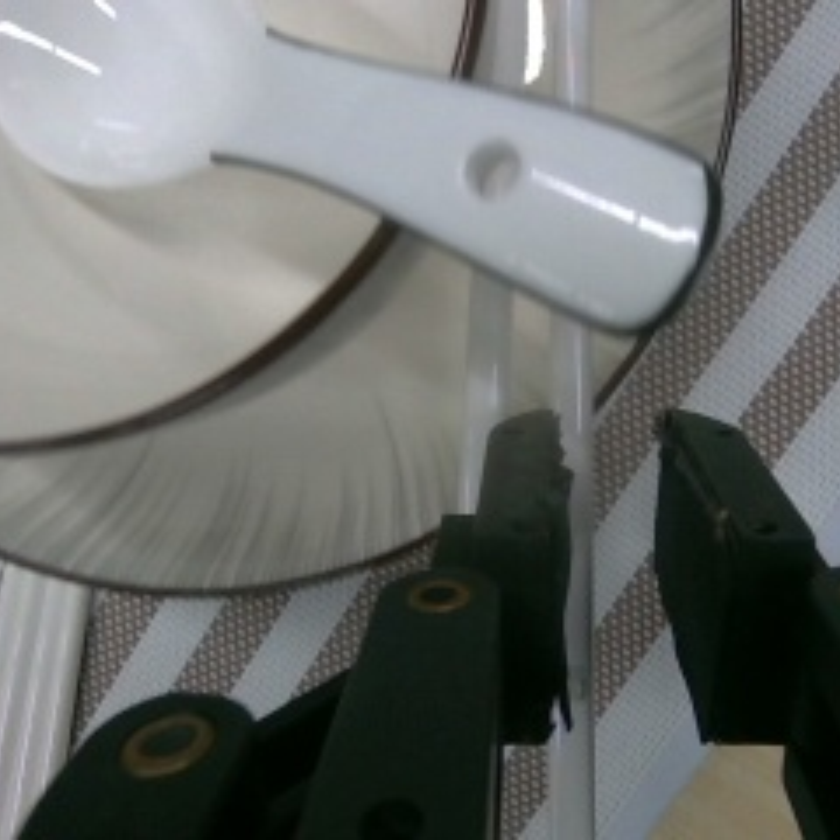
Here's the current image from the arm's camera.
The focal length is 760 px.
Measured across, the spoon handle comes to 1.5 centimetres.
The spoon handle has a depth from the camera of 7.1 centimetres.
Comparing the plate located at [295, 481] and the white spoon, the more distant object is the plate.
